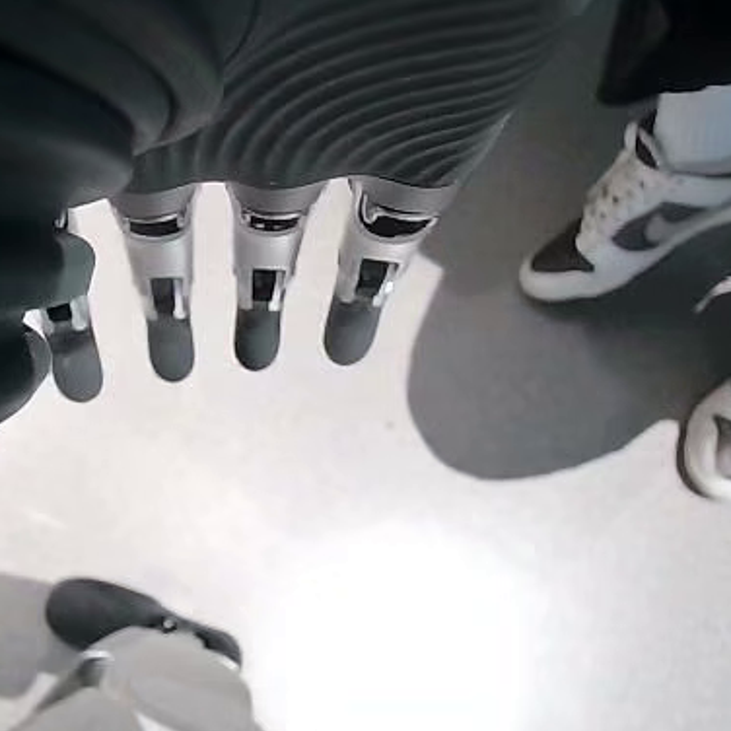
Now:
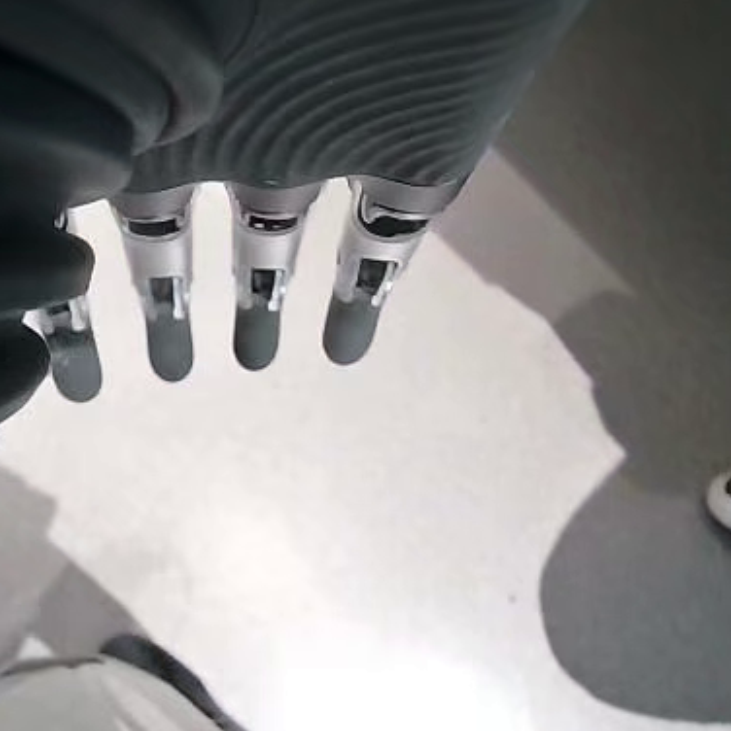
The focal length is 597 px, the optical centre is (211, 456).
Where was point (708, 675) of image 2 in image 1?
[567, 428]
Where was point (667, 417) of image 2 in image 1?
[468, 224]
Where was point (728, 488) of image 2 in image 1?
[533, 267]
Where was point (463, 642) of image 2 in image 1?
[362, 476]
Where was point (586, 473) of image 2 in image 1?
[419, 299]
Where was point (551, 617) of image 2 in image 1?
[426, 427]
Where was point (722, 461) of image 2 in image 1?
[525, 248]
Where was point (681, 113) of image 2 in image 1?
out of view
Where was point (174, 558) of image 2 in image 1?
[87, 500]
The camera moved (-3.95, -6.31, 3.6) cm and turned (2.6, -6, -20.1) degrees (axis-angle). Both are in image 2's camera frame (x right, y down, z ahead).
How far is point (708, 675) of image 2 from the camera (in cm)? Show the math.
In image 1: (567, 428)
Lens distortion: small
With the camera's turn undone = (567, 428) rotated by (-2.6, 6, 20.1) degrees = (640, 598)
Disparity in y = 598 - 675 = -77 px
Pixels from centre = 598 - 456 = 142 px
Depth = (focal length * move down - pixels from centre * move ahead) / disparity = (597 * (-6.31) - 142 * 3.6) / (-77) = (-3767.07 - 511.2) / (-77) = -4278.27 / (-77) = 55.6 cm
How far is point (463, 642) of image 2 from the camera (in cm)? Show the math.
In image 1: (362, 476)
Lens distortion: small
With the camera's turn undone = (362, 476) rotated by (-2.6, 6, 20.1) degrees = (408, 567)
Disparity in y = 567 - 642 = -75 px
Pixels from centre = 567 - 456 = 111 px
Depth = (focal length * move down - pixels from centre * move ahead) / disparity = (597 * (-6.31) - 111 * 3.6) / (-75) = (-3767.07 - 399.6) / (-75) = -4166.67 / (-75) = 55.6 cm
